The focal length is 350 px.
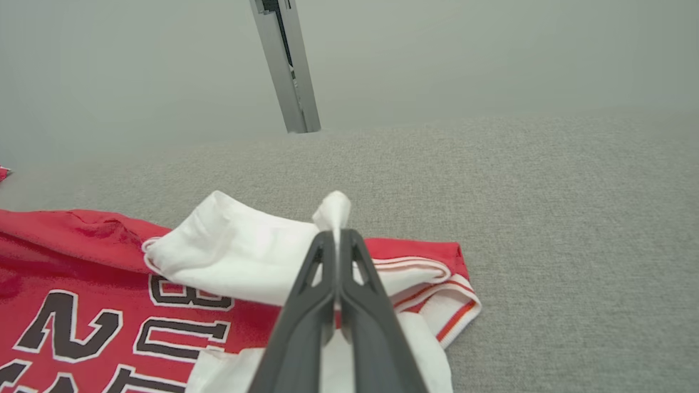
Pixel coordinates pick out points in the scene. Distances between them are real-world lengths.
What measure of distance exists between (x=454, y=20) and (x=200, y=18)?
0.448 m

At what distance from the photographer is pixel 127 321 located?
0.692 feet

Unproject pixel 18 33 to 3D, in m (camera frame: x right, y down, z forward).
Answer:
(-0.706, -0.351, 0.693)

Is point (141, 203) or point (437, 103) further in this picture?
point (437, 103)

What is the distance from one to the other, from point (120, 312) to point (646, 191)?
14.46 inches

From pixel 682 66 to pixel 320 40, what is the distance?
0.596 metres

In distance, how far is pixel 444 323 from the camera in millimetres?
177

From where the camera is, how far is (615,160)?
29.1 centimetres

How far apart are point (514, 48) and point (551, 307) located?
545 mm

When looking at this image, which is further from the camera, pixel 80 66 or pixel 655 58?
pixel 80 66

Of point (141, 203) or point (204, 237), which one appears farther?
point (141, 203)

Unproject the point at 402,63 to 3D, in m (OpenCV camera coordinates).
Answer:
(0.094, -0.237, 0.645)

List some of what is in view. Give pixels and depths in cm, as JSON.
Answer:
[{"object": "garment", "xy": [11, 292], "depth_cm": 23.9}]

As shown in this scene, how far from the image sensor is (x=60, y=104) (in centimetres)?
78.6

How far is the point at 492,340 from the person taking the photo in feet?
0.582

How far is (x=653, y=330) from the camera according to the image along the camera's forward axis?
0.567ft

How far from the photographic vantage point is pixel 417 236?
242mm

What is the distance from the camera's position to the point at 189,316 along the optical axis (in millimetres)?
208
